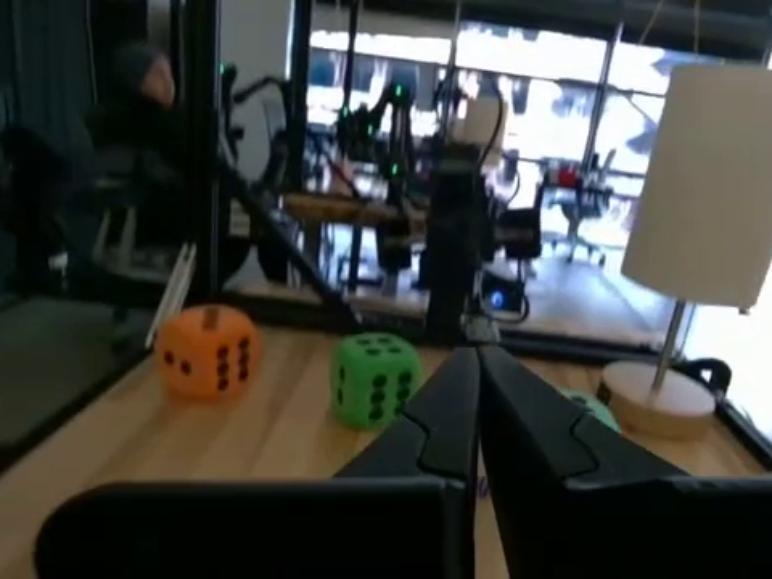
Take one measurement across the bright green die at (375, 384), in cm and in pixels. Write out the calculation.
Real size ~ 9.9 cm
Edge pixels: (375, 333), (375, 425)
Apparent size = 425 - 333 = 92 px
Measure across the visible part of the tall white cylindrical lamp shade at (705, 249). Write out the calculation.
Real size ~ 40.4 cm
Edge pixels: (656, 435), (754, 66)
Apparent size = sqrt((754 - 656)**2 + (435 - 66)**2) = 382 px
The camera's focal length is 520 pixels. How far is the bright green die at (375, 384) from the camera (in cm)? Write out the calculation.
Distance from the camera = focal length * real size / apparent size = 520 * 9.9 / 92 = 56.0 cm
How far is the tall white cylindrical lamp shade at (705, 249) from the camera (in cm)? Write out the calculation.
Distance from the camera = focal length * real size / apparent size = 520 * 40.4 / 382 = 55.0 cm
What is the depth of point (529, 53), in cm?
441.5
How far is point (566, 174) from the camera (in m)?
4.603
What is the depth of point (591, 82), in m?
4.407
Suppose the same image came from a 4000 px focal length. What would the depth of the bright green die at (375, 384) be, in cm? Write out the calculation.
Distance from the camera = focal length * real size / apparent size = 4000 * 9.9 / 92 = 430.4 cm
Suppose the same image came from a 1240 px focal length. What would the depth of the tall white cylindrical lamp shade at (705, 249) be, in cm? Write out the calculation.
Distance from the camera = focal length * real size / apparent size = 1240 * 40.4 / 382 = 131.1 cm
